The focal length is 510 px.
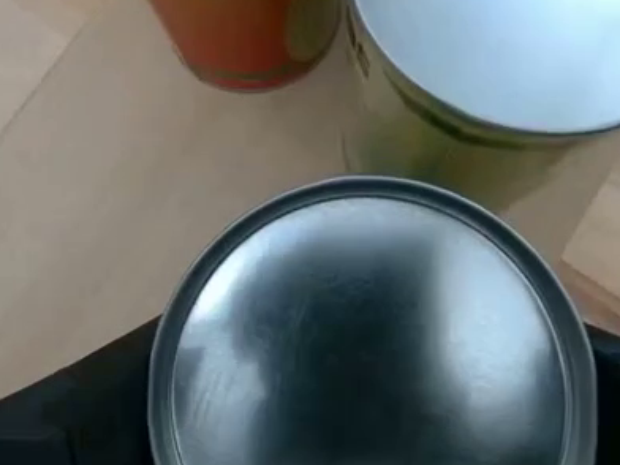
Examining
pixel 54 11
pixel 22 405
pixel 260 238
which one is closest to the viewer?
pixel 22 405

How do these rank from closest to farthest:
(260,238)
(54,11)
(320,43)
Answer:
(260,238)
(320,43)
(54,11)

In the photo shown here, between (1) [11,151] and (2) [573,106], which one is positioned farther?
(1) [11,151]

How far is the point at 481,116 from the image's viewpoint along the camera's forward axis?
8.5cm

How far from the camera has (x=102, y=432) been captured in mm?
66

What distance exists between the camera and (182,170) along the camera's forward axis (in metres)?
0.20

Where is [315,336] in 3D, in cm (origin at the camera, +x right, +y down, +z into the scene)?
(0.1, 1.6, 8.0)

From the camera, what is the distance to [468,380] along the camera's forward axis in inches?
3.01

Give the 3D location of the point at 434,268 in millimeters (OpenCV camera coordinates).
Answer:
(20, 6, 81)

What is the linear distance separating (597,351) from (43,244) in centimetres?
18.5

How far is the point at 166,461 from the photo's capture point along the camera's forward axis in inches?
2.92

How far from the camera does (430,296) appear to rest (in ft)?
0.26

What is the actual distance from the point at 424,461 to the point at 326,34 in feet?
0.50

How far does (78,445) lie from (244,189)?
0.14 metres

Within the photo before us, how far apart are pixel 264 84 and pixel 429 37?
0.359ft

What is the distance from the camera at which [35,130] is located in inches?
7.94

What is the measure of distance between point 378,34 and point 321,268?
0.04 m

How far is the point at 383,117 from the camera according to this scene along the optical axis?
10.7cm

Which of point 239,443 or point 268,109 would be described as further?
point 268,109

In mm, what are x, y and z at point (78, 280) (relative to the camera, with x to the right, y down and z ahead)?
(-86, 18, 190)

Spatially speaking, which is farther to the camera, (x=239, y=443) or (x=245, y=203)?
(x=245, y=203)

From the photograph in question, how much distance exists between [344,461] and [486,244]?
1.57 inches

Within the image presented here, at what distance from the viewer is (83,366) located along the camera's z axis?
0.244 feet
